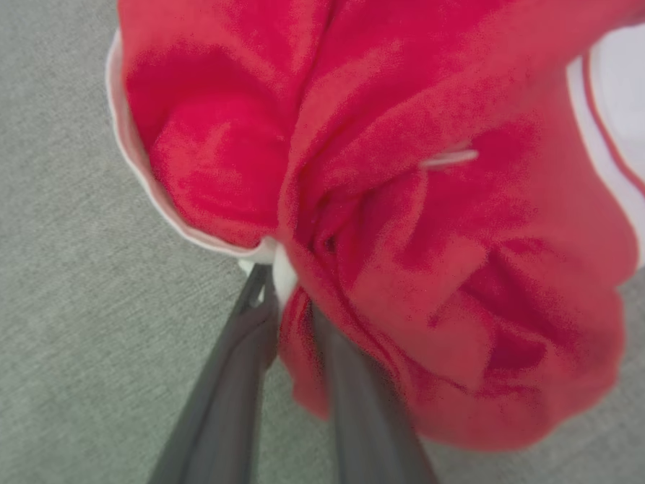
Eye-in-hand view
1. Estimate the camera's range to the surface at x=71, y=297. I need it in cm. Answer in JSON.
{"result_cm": 10}
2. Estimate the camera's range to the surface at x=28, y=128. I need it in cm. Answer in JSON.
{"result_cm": 11}
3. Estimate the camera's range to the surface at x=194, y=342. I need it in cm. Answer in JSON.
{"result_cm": 10}
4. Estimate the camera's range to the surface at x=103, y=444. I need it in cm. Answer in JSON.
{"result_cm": 10}
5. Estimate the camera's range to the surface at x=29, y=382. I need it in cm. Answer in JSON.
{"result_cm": 10}
